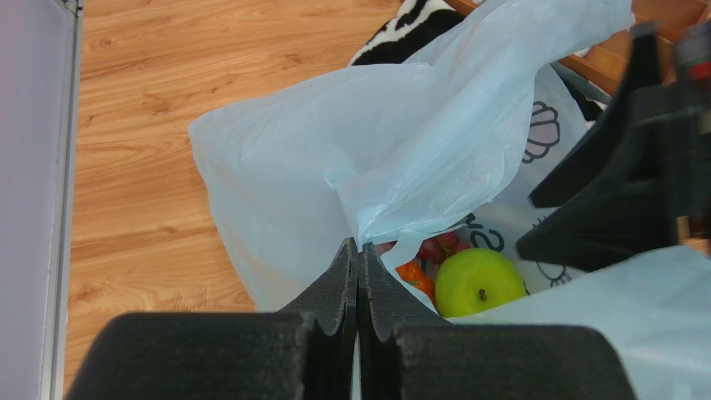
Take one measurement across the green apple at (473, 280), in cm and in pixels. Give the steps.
Real size ≈ 7.3 cm
Endpoints: (434, 293), (514, 267)
Apparent size = √((514 − 434)² + (293 − 267)²) = 84 px
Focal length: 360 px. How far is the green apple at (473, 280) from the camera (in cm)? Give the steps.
Distance = focal length × real size / apparent size = 360 × 7.3 / 84 = 31.3 cm
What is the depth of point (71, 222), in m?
0.414
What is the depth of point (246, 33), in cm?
49.8
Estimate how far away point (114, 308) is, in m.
0.381
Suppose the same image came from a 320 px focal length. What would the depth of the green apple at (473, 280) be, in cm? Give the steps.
Distance = focal length × real size / apparent size = 320 × 7.3 / 84 = 27.8 cm
